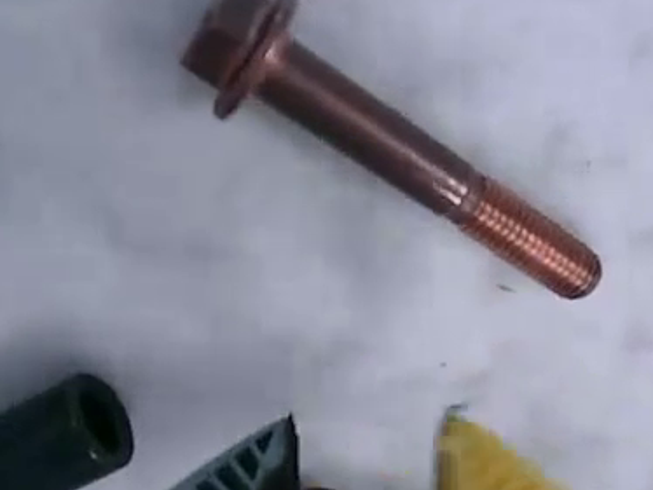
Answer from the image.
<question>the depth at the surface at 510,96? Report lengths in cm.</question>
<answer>Around 13.4 centimeters</answer>
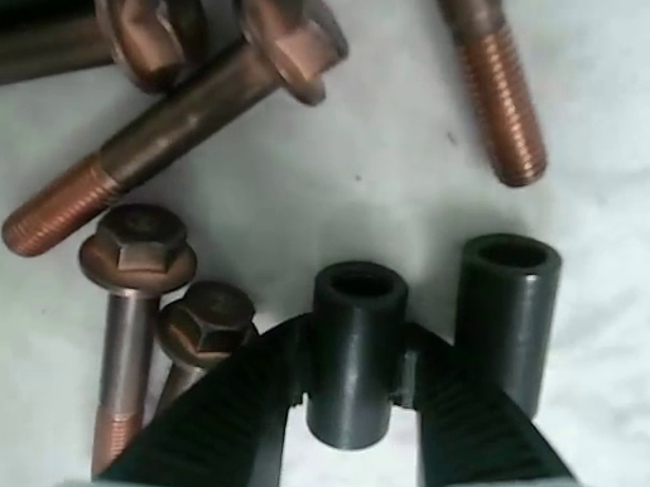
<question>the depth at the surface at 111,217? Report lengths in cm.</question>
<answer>Around 10.7 centimeters</answer>
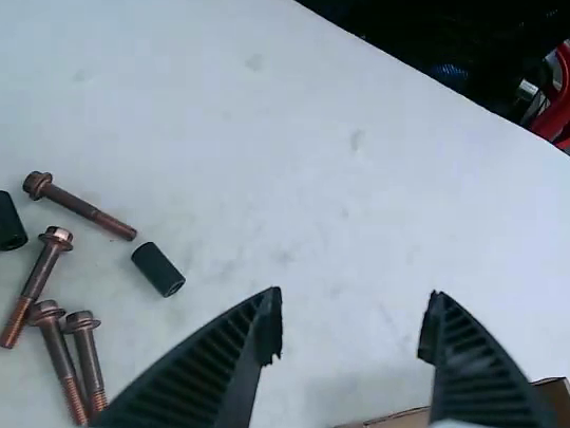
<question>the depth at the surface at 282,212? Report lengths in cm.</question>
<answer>Around 35.5 centimeters</answer>
